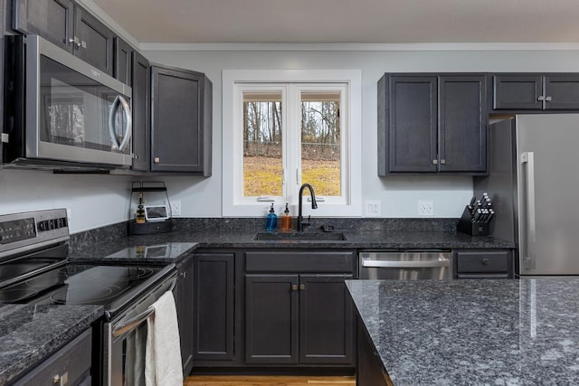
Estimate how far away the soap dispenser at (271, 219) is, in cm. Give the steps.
Edges: (272, 203), (271, 231)
True size ≈ 22.3 cm
Size in the image = √((272 - 271)² + (231 - 203)²) = 28 px
Focal length ≈ 370 px
Depth = focal length × true size / size in the image = 370 × 22.3 / 28 = 294.7 cm
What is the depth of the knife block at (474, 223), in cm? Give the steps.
Edges: (458, 221), (491, 220)
True size ≈ 24.4 cm
Size in the image = √((491 - 458)² + (221 - 220)²) = 33 px
Depth = focal length × true size / size in the image = 370 × 24.4 / 33 = 273.6 cm
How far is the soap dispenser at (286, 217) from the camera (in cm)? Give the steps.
Edges: (286, 203), (286, 232)
True size ≈ 22.7 cm
Size in the image = 232 - 203 = 29 px
Depth = focal length × true size / size in the image = 370 × 22.7 / 29 = 289.6 cm
